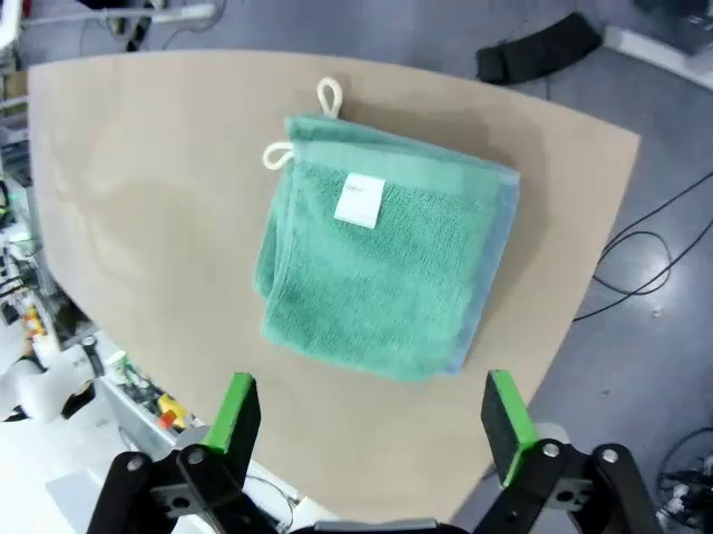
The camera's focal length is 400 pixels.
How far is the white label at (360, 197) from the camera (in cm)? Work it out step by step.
Actual size ≈ 3.3 cm
Endpoints: (353, 224), (366, 175)
Size in pixels = √((366 − 353)² + (224 − 175)²) = 51 px
Distance = focal length × actual size / size in pixels = 400 × 3.3 / 51 = 25.9 cm
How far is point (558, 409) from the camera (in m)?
1.25
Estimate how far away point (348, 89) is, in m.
0.29
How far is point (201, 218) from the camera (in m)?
0.45
